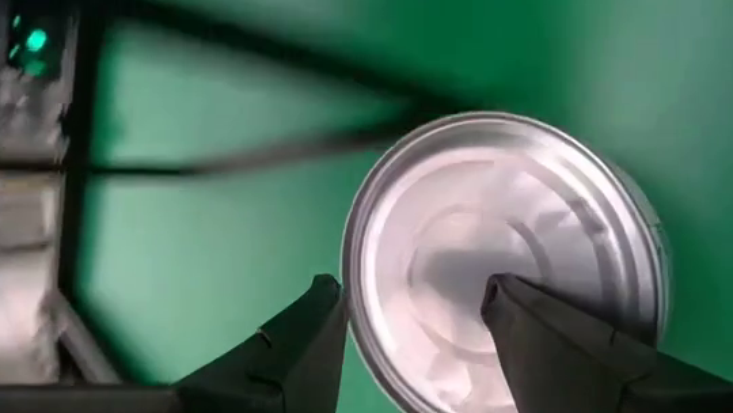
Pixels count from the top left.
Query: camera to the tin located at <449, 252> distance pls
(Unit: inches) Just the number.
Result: 4.2
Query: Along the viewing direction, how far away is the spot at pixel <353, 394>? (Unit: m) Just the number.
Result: 0.168
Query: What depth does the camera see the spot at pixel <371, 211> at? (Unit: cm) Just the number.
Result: 11.8
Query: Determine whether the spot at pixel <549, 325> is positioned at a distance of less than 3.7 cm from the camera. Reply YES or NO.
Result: NO.
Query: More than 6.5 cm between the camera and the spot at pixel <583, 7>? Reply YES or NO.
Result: YES.
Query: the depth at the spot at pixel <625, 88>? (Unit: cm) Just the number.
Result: 10.8
